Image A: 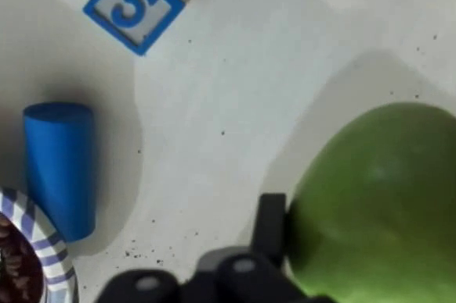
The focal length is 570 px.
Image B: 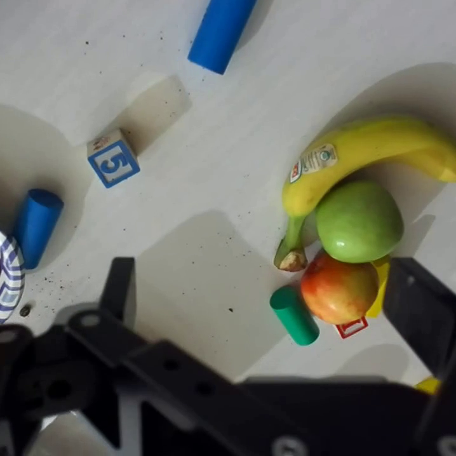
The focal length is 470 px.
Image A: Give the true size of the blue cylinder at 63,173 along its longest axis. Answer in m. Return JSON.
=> {"result_m": 0.064}
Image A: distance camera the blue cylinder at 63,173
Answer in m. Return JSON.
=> {"result_m": 0.257}
